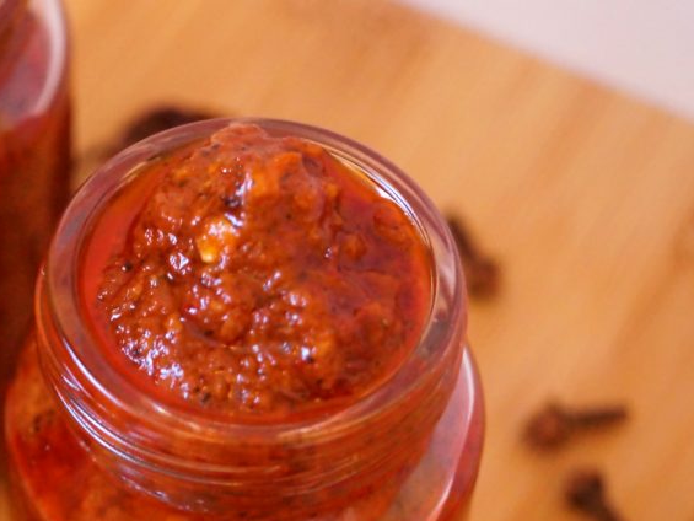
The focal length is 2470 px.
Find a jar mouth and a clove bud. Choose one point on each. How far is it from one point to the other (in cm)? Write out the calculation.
Jar mouth: at (222, 431), depth ≈ 30.6 cm
Clove bud: at (601, 510), depth ≈ 40.4 cm
Gap in the image plane ≈ 6.7 cm
Depth gap = 40.4 − 30.6 = 9.8 cm
Total distance = √(gap in the image plane² + depth gap²) = √(6.7² + 9.8²) = 11.9 cm
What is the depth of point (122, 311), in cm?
31.8
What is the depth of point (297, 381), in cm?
31.0
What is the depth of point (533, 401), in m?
0.419
